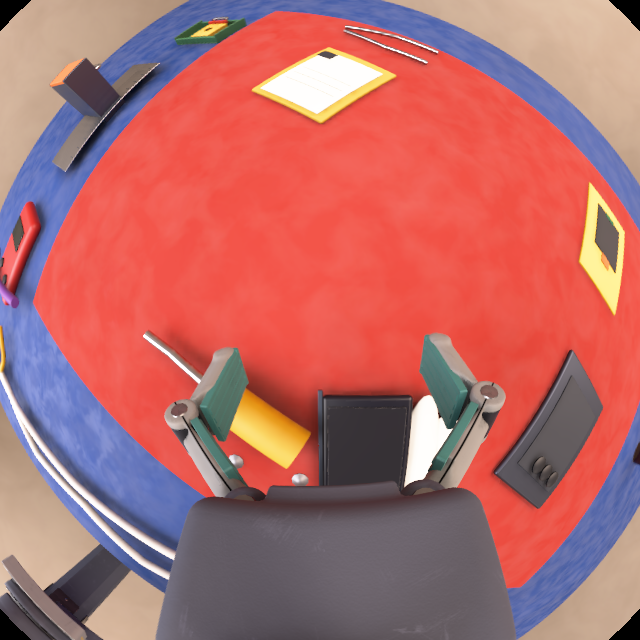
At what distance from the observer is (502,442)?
0.204 m

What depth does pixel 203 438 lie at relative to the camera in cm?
7.9

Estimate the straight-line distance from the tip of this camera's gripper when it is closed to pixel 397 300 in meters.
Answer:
0.107

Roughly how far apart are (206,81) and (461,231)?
400mm

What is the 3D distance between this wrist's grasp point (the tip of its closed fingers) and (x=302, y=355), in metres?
0.084

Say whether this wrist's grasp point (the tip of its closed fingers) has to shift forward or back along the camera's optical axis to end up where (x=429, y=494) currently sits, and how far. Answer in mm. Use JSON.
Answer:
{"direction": "back", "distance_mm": 89}

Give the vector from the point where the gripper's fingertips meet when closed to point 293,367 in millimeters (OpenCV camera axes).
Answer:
(-29, 19, 81)

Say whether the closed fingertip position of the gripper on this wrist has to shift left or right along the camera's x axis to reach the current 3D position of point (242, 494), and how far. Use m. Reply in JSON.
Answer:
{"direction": "left", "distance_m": 0.028}

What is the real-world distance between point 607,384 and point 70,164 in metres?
0.948

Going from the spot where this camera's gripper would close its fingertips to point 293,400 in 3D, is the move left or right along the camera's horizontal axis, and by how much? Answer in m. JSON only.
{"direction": "left", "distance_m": 0.029}

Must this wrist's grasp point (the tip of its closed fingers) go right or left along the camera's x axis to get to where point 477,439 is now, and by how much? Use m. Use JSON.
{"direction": "right", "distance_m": 0.050}

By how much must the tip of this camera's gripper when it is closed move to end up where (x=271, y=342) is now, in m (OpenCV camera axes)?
(-0.047, -0.002, 0.083)

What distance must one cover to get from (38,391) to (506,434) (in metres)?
0.704

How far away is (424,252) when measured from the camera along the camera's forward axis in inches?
8.51

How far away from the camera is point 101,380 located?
0.223 metres

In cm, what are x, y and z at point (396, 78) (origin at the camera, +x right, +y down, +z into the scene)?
(10.1, -32.0, 22.7)

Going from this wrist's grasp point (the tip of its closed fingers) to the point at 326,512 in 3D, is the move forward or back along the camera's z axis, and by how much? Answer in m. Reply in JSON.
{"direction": "back", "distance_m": 0.090}

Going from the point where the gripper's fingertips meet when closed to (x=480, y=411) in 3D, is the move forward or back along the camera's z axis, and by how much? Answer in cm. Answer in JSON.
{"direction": "back", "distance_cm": 5.8}

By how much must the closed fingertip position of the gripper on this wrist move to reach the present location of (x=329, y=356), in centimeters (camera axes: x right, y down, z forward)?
(0.2, 0.9, 8.0)

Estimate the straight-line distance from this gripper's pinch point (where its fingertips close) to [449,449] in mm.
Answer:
78
